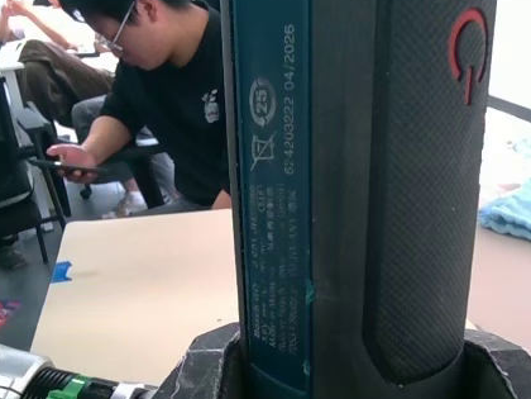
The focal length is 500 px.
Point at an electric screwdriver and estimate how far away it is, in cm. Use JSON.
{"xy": [355, 81], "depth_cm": 5.8}
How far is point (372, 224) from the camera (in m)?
0.062
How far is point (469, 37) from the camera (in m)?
0.061
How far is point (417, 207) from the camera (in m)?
0.063
